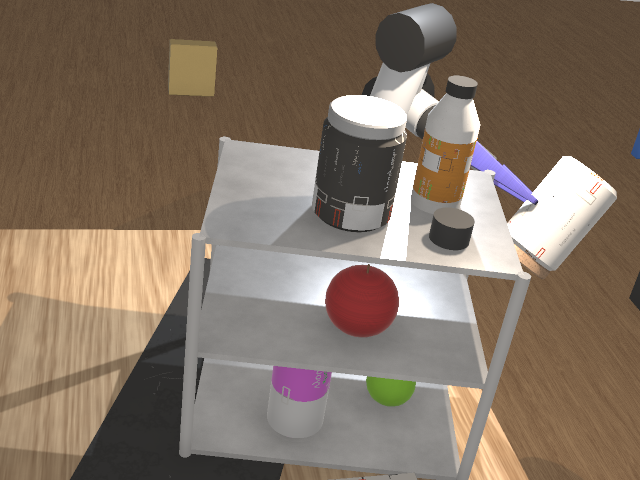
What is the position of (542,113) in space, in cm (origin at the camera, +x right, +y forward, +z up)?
(98.4, 378.2, 55.9)

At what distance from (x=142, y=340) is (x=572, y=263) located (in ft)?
6.208

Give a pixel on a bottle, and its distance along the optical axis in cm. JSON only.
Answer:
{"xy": [447, 148], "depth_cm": 86.7}

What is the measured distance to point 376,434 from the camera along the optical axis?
1012 mm

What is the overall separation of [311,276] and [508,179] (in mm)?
294

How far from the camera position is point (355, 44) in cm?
425.8

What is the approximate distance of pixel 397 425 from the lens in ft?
3.377

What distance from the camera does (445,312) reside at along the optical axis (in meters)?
0.999

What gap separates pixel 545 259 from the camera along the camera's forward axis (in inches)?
42.98

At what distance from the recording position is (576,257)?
2737 mm

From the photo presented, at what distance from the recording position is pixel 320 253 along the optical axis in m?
0.817

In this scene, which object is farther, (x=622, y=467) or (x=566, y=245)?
(x=622, y=467)

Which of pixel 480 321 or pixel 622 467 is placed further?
pixel 480 321

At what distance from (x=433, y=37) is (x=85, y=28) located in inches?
124.85

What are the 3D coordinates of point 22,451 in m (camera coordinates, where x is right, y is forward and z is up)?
(-0.324, 0.930, -0.230)

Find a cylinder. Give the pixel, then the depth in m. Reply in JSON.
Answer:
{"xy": [451, 228], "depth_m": 0.836}

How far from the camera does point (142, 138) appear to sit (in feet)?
10.045

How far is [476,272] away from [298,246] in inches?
6.83

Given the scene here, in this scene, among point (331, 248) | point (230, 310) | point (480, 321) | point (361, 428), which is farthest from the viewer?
point (480, 321)
